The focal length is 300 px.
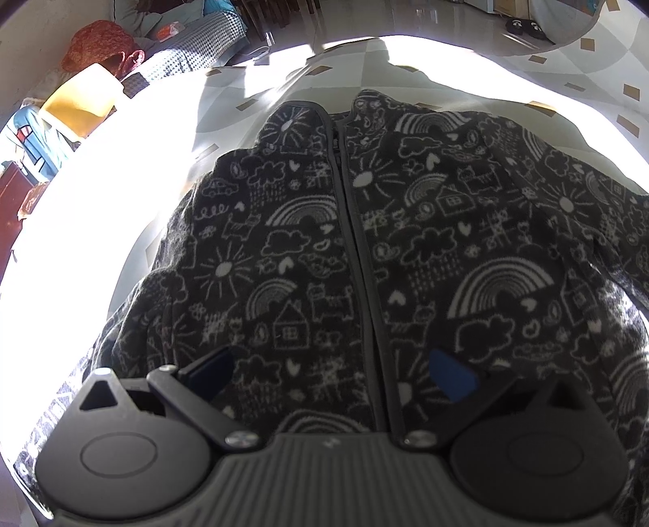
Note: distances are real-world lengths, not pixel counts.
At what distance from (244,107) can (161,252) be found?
38.3cm

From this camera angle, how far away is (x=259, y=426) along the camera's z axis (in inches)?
6.62

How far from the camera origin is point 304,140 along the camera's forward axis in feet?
0.84

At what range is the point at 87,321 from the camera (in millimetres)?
287

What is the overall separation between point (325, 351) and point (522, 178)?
0.684ft

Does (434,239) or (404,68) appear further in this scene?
(404,68)

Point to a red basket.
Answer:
[101,47]

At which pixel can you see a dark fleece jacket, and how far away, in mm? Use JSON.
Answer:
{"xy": [357, 227], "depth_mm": 219}

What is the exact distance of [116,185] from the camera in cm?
38.8

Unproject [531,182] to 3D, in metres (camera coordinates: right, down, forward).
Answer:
(0.170, -0.084, 0.208)

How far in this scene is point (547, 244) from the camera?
183 mm

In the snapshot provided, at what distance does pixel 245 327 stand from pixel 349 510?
17.6 cm

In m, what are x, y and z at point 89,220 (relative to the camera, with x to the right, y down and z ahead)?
(-0.376, -0.091, 0.349)

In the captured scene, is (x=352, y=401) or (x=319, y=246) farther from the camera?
(x=319, y=246)

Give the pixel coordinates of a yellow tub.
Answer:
(78, 103)

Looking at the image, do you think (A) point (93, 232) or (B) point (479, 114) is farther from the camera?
(A) point (93, 232)

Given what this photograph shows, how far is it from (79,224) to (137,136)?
220 millimetres

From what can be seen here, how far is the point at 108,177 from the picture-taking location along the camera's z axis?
1.291 ft

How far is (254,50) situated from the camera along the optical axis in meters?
1.39

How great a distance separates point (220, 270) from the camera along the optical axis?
233mm
